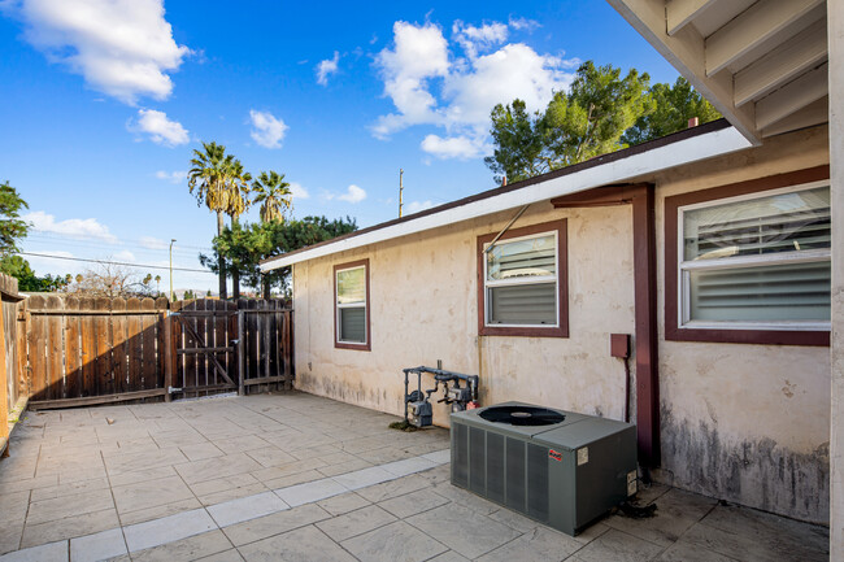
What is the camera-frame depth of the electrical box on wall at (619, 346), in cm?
340.3
